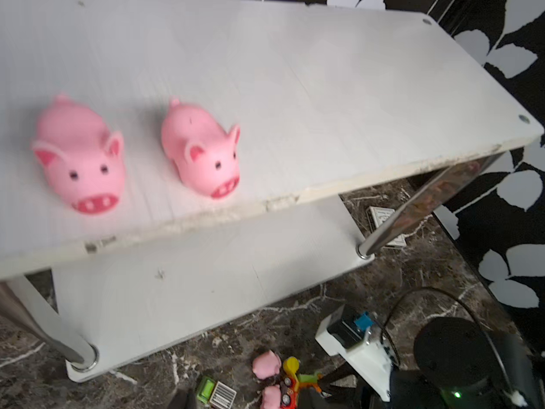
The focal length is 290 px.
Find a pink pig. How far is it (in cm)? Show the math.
Location: (77, 149)
Edge pixels: (54, 190), (106, 124)
Span in the image = √((106 - 54)² + (190 - 124)²) = 84 px
True span ≈ 3.3 cm
Distance from the camera = focal length × true span / span in the image = 290 × 3.3 / 84 = 11.4 cm
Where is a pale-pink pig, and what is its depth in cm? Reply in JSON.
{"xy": [270, 405], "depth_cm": 40.6}
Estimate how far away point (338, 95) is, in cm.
22.8
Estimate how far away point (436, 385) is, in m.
0.230
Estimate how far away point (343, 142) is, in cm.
20.1
